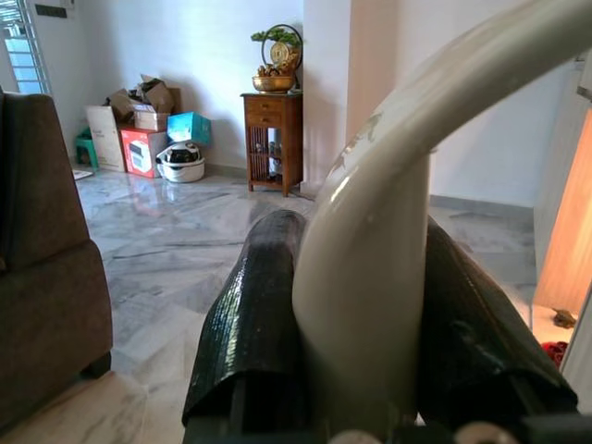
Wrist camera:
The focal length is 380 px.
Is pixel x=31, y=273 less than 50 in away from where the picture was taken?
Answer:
Yes
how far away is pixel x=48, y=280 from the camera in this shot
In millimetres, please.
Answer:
840 mm
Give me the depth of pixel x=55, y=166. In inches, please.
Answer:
33.1 in
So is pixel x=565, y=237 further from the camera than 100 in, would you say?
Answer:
No
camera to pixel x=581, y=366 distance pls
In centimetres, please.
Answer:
66.4 cm
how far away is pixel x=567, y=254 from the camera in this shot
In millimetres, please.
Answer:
1199 mm
